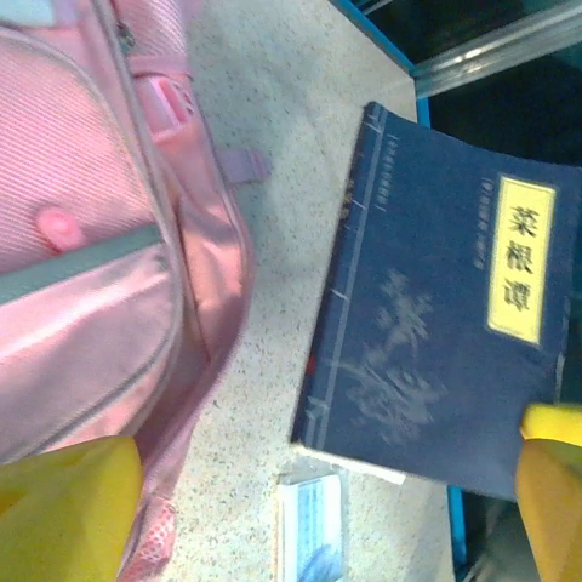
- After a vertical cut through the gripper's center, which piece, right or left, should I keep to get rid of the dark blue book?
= left
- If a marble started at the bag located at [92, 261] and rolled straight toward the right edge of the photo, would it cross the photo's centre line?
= yes
